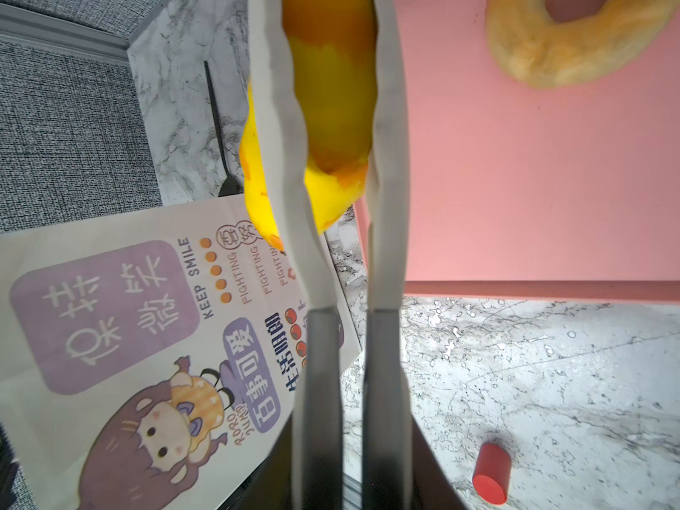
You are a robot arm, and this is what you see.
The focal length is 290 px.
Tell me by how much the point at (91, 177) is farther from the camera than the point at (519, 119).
15.2 inches.
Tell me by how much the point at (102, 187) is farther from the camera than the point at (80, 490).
17.1 inches.
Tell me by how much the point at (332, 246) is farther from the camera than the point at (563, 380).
4.8 inches.
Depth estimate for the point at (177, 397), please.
8.5 inches.
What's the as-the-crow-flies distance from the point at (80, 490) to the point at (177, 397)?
2.3 inches.
